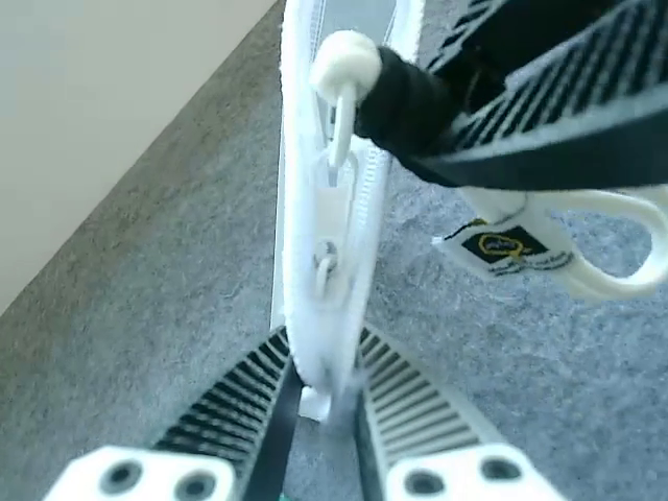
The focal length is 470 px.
### Which has the larger depth value, the spot at column 181, row 39 or the small printed tag near column 499, row 247?
spot at column 181, row 39

### What's the spatial distance between the small printed tag near column 499, row 247 and the spot at column 100, row 374? Answer in cm.
34.8

### How far off is the spot at column 588, row 340 from whoever took this picture? Answer in cm.
22.4

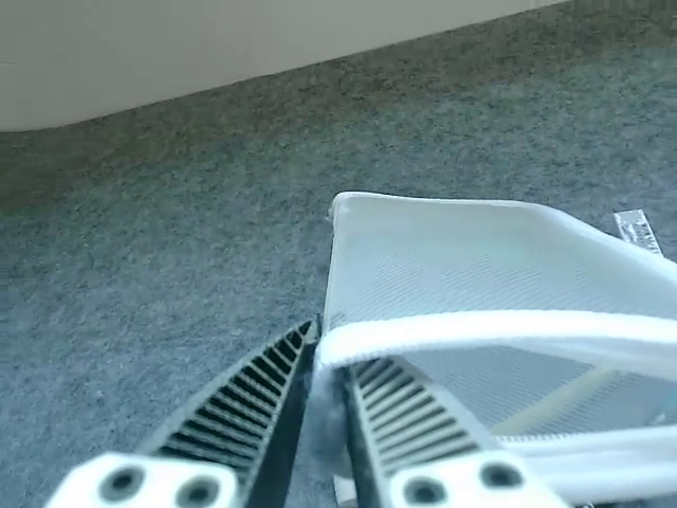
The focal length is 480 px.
### Which has the larger depth value, the grey carpet near column 160, row 243 or the spot at column 18, row 169?
spot at column 18, row 169

### What's the spatial distance between the grey carpet near column 160, row 243 and the spot at column 352, row 114? Answer in cm.
19.2

### How far off is the spot at column 107, row 120 from whoever took this picture? Answer in cm.
50.7

